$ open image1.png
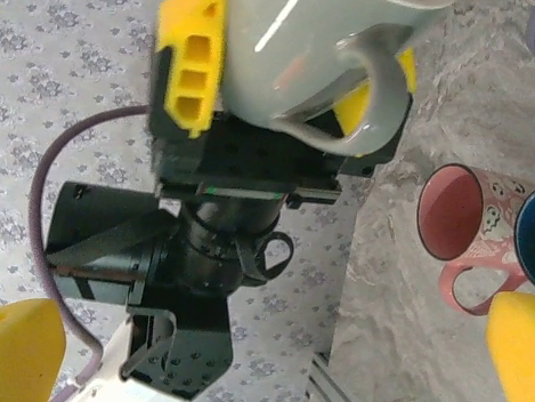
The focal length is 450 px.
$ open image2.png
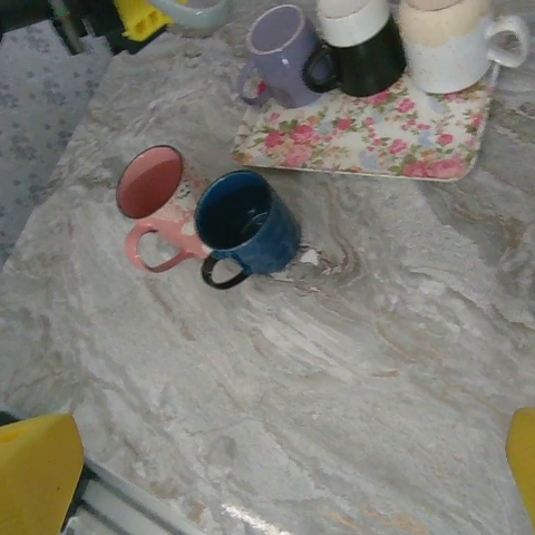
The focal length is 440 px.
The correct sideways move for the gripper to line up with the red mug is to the left.
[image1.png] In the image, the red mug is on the right.
